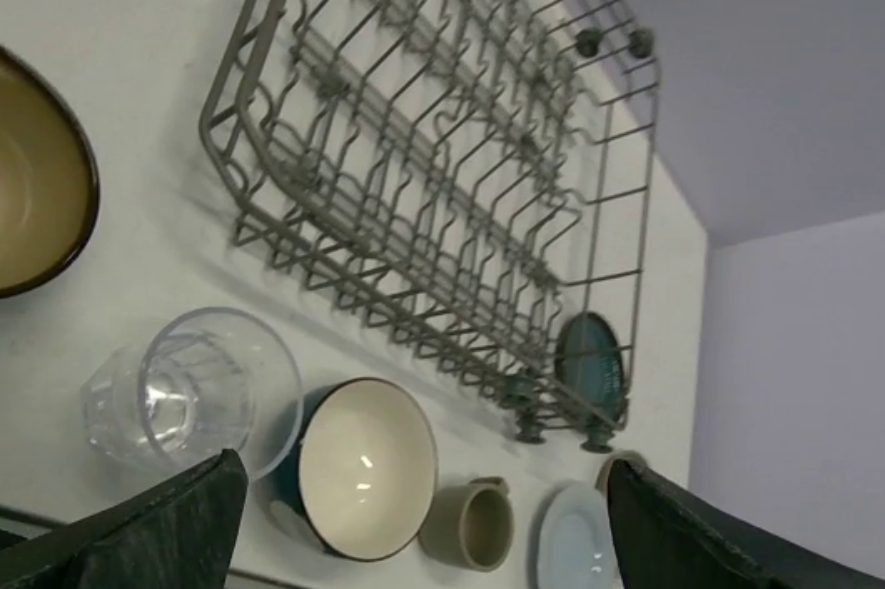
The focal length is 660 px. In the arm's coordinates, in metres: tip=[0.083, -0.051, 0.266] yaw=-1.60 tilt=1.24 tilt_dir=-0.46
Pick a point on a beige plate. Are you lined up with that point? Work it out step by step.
Beige plate: at (9, 191)
Where the gripper would land if lowered straight down: (24, 477)
Error right in the image ~ -0.028 m
Error up in the image ~ 0.129 m
Image right, in the arm's axes = (cos(yaw), sin(yaw)) = (cos(-1.60), sin(-1.60)) = (-0.029, -1.000)
Image up, in the arm's axes = (-sin(yaw), cos(yaw)) = (1.000, -0.029)
Move = error right * image right + error up * image up = -0.028 * (-0.029, -1.000) + 0.129 * (1.000, -0.029) = (0.130, 0.024) m
New position = tip + move = (0.083, -0.051) + (0.130, 0.024) = (0.213, -0.027) m
Distance to move = sqrt(0.130**2 + 0.024**2) = 0.132 m
Lined up (within 0.02 m)? 0.132 >= 0.02, so no
